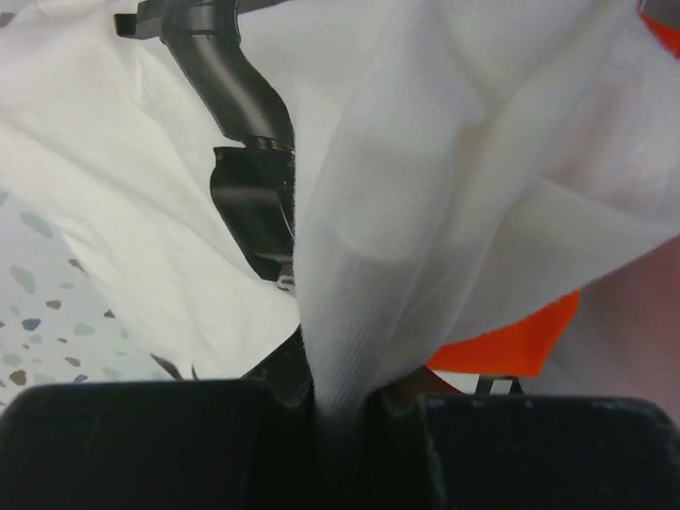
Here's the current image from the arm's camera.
| the spot at pixel <190, 419> vs the spot at pixel <566, 350> nearer | The spot at pixel <190, 419>. |
| the spot at pixel <109, 319> depth | 276 millimeters. |
| d(the spot at pixel <109, 378>, the spot at pixel <15, 165>) | 168 millimeters. |
| foreground pick, the spot at pixel <15, 165> vs the spot at pixel <573, 375> | The spot at pixel <15, 165>. |
